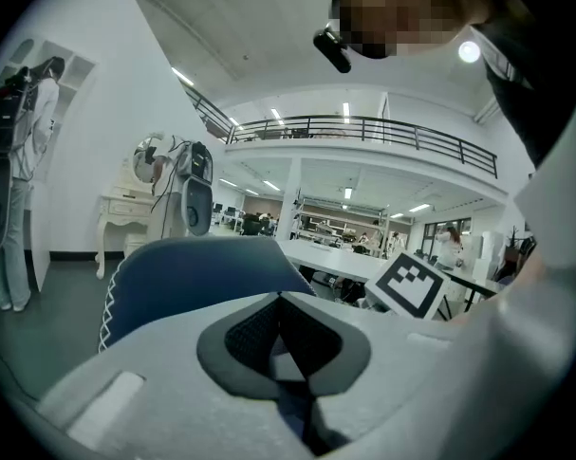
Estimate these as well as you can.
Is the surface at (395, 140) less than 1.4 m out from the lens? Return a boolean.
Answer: false
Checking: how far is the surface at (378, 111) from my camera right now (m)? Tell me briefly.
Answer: Somewhere near 3.97 m.
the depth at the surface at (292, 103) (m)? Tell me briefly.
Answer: 4.85 m.
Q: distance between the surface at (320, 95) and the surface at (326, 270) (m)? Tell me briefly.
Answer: Estimated: 6.54 m.
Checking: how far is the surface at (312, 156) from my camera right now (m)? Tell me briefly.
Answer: About 2.96 m.
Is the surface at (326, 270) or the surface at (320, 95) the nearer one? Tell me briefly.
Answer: The surface at (326, 270) is nearer the lens.
